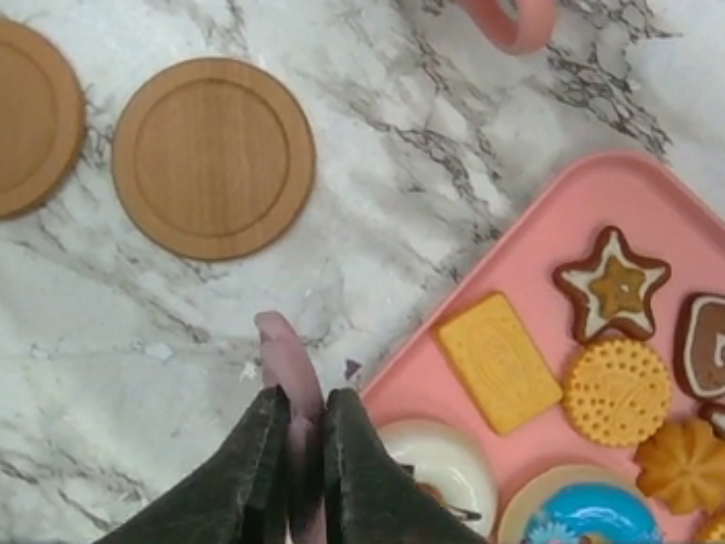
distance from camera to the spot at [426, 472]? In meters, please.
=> 0.333 meters
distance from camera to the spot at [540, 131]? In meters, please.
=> 0.370 meters
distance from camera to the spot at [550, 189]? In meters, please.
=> 0.357 meters
